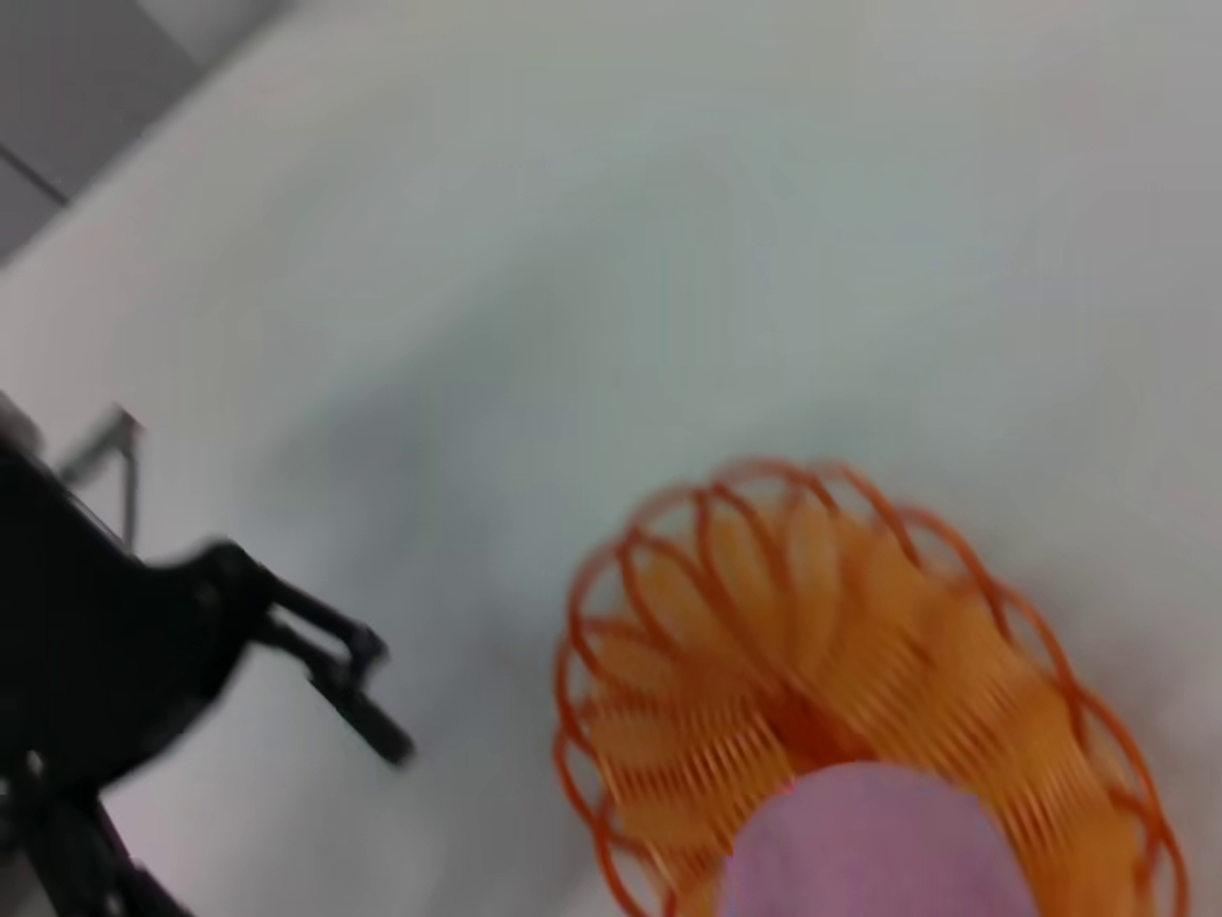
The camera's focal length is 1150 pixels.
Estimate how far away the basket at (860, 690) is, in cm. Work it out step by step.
Physical size ≈ 14.0 cm
Edge pixels: (556, 687), (1085, 687)
Size in pixels = 1085 - 556 = 529 px
Distance from the camera = focal length × physical size / size in pixels = 1150 × 14.0 / 529 = 30.4 cm
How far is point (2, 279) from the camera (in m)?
0.675
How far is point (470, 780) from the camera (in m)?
0.376
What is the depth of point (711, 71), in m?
0.489
